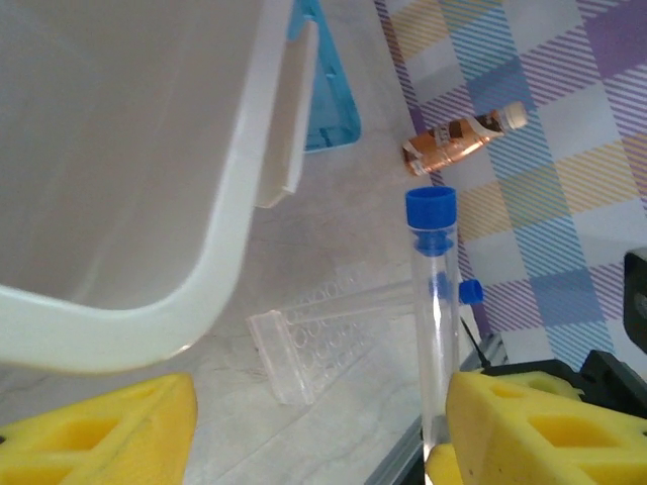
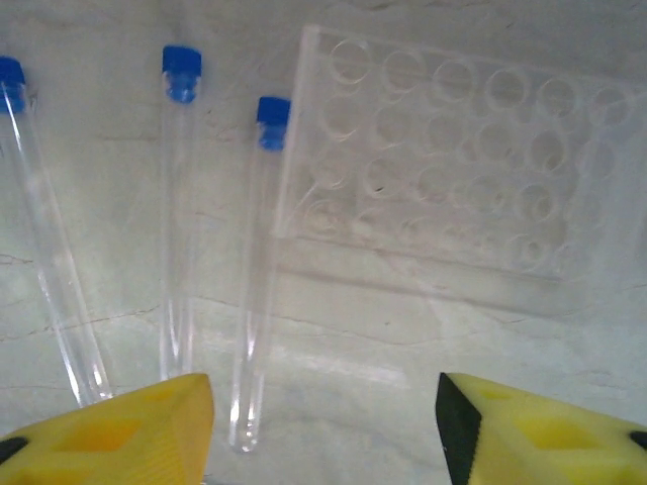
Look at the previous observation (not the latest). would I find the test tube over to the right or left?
Right
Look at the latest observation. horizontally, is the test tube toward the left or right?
Left
